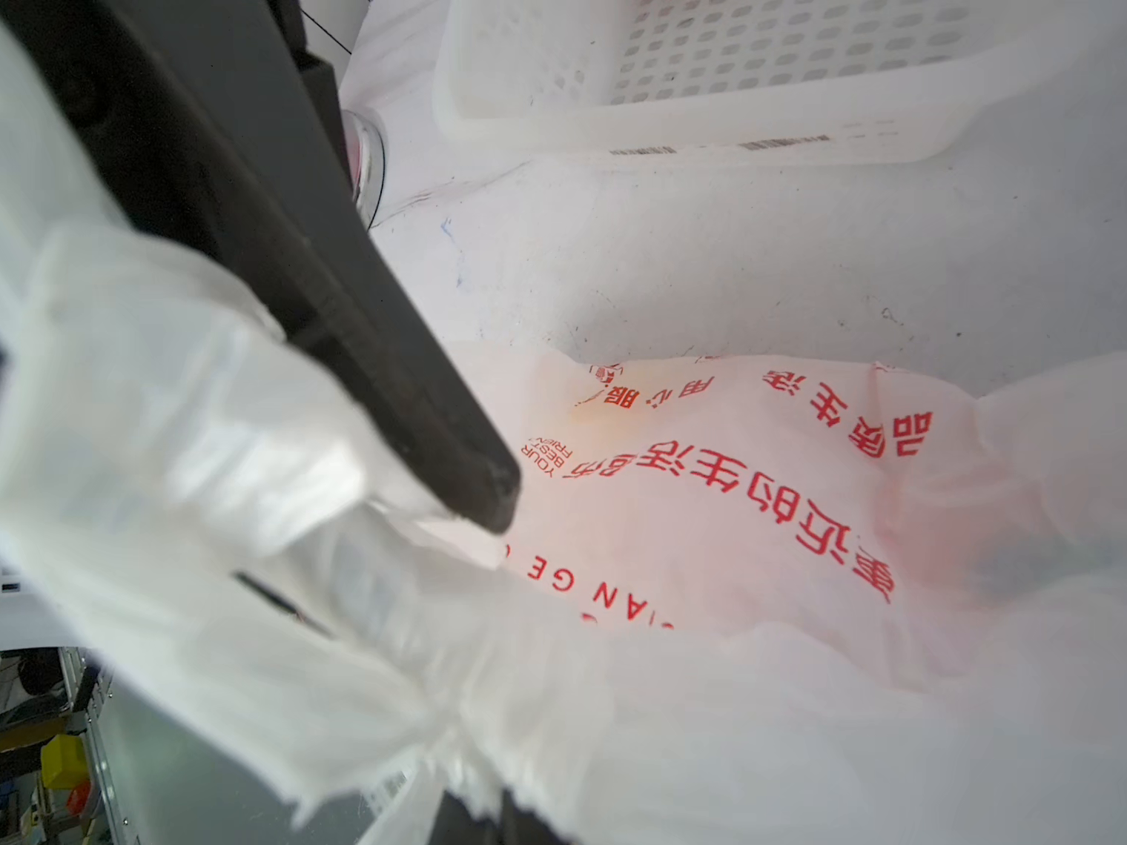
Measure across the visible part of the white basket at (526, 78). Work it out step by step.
Physical span ≈ 25.0 cm
Edge pixels: (435, 82), (1039, 82)
Span in pixels = 1039 - 435 = 604 px
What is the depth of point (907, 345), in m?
0.228
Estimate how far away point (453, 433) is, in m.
0.069
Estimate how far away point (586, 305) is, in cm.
33.1
